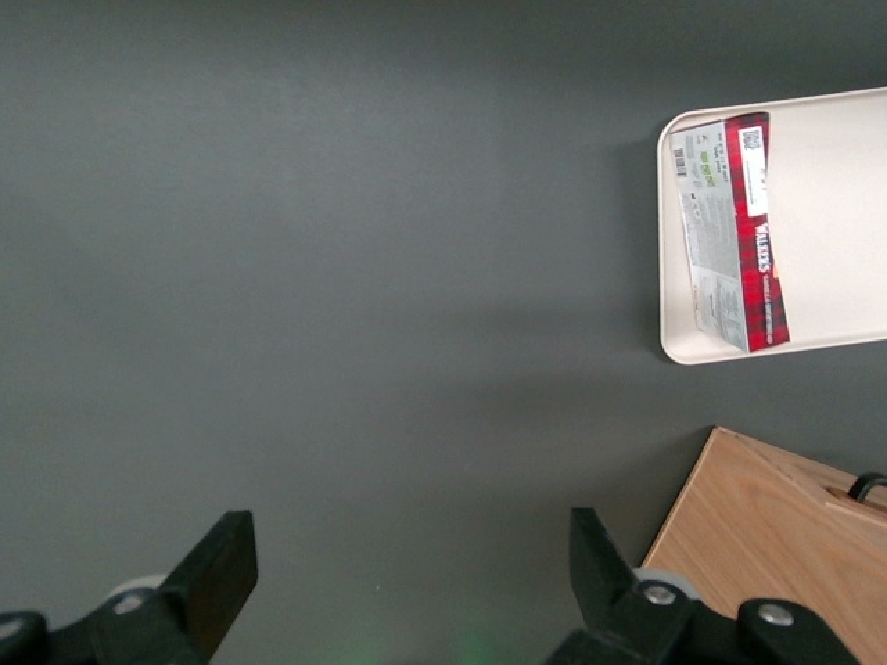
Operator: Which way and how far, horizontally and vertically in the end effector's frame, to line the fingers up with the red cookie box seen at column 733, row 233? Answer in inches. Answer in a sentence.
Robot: To line the gripper up with the red cookie box seen at column 733, row 233 in its own frame, it should move 10.6in right and 3.7in up.
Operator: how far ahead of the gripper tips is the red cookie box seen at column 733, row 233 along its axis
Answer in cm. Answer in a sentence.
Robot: To be level with the red cookie box seen at column 733, row 233, the gripper must still advance 33.1cm.
